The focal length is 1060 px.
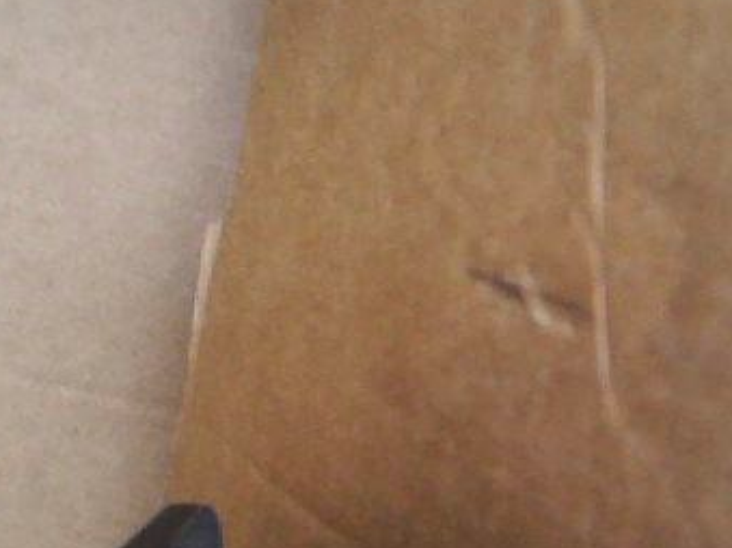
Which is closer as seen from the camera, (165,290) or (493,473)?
(493,473)

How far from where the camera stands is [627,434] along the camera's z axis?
8.7 centimetres

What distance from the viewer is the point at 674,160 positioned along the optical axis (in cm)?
8.6

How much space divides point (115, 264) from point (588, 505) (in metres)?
0.110

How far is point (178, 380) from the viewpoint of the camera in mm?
180

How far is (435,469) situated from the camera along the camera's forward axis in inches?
4.21

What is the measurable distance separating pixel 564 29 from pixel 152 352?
0.339 feet

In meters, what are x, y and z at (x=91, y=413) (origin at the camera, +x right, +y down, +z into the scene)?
(-0.046, 0.023, 0.181)

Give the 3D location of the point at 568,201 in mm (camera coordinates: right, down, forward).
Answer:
(18, -7, 95)

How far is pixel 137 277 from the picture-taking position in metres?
0.179

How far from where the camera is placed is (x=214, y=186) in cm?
17.6

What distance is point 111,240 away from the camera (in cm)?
17.8

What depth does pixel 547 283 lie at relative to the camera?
0.096 metres

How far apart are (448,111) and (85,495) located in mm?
105

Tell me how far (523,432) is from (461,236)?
0.022 meters

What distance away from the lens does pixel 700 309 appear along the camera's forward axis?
0.083m

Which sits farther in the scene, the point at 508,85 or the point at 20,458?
the point at 20,458

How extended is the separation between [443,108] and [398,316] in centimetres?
2.3

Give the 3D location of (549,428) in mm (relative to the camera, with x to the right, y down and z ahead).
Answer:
(16, 14, 94)

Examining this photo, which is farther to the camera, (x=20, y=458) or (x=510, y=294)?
(x=20, y=458)
